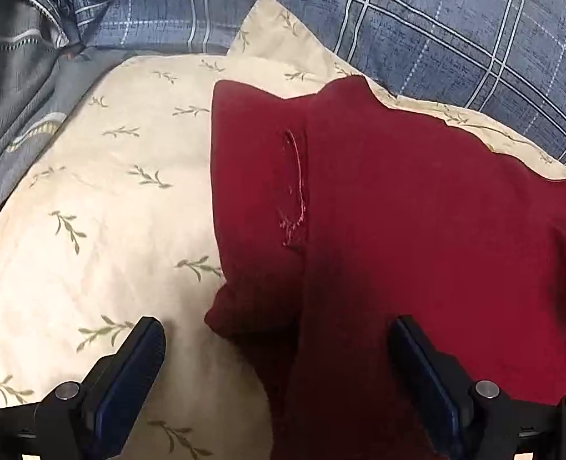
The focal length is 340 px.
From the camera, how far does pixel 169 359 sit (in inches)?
4.55

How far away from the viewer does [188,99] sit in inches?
8.38

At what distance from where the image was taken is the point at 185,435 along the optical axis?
0.326 feet

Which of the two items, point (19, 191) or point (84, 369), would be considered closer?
point (84, 369)

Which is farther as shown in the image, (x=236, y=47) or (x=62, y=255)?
(x=236, y=47)

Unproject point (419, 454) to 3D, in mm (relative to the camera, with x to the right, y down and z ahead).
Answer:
(46, 75, 90)

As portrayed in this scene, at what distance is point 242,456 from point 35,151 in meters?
0.19

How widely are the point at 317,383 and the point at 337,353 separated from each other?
12 mm

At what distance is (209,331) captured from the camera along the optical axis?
0.13 metres

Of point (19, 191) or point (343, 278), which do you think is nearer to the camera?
point (343, 278)

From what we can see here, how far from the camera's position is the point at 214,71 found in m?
0.24

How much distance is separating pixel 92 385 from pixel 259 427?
0.06 metres

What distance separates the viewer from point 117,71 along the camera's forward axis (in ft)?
0.75

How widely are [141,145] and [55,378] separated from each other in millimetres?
125

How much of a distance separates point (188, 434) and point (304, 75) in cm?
25.2

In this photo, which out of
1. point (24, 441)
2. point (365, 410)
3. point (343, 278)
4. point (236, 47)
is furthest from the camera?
point (236, 47)

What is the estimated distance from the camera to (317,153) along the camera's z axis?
15.1 centimetres

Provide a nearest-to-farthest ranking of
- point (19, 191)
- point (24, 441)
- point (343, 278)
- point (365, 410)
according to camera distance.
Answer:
point (24, 441) → point (365, 410) → point (343, 278) → point (19, 191)

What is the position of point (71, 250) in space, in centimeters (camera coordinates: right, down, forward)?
(-9.0, 0.9, 12.7)

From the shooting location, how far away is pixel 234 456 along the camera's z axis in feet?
0.33

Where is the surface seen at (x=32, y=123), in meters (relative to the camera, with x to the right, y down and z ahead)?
(-0.167, -0.071, 0.176)

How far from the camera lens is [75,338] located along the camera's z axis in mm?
110

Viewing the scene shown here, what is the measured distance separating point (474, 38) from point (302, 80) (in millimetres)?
179
